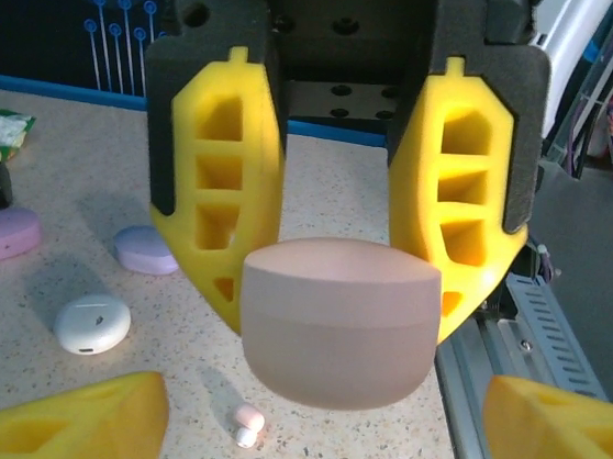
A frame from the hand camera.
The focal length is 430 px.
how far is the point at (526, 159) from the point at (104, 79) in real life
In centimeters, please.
74.8
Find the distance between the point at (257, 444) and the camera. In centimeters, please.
26.2
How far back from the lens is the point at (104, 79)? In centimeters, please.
70.0
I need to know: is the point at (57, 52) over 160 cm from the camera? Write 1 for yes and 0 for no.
0
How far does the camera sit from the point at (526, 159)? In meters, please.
0.091
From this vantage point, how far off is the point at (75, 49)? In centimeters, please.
67.6
